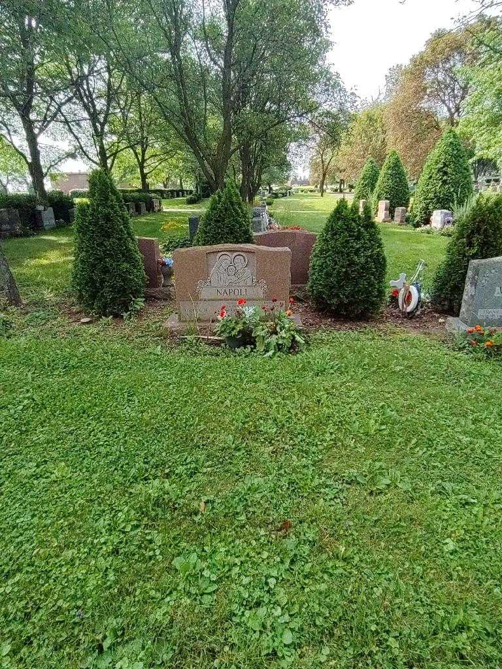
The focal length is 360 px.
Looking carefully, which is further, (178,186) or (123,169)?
(178,186)

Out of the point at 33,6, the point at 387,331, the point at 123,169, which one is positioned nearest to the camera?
the point at 387,331

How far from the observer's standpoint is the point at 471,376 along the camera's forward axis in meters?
3.74

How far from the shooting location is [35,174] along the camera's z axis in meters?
15.5

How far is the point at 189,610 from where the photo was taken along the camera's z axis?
175cm

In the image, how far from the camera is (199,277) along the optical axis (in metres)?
5.04

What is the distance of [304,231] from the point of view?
23.4ft

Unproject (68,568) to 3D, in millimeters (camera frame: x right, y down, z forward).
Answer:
(-973, 1248, 1929)

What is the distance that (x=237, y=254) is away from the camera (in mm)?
4918

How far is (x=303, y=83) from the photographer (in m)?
10.9

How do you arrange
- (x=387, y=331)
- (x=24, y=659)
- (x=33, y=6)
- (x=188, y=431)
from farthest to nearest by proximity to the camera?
(x=33, y=6) → (x=387, y=331) → (x=188, y=431) → (x=24, y=659)

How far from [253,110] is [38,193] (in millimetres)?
9918

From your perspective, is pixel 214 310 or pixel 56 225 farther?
pixel 56 225

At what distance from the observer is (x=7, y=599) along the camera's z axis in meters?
1.79

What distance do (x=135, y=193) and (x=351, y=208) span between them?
20.5 meters

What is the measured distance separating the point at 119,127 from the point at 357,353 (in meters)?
22.9

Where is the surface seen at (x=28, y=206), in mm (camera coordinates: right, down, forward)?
(-8887, -5128, 14461)

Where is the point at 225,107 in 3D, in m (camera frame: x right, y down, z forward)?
(-0.69, -6.07, 9.68)

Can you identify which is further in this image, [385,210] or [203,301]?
[385,210]

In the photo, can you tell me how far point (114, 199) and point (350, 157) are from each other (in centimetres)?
3864

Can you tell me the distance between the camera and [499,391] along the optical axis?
3.47m

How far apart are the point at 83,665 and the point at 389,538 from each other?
5.31 ft

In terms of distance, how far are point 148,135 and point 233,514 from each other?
2369 cm
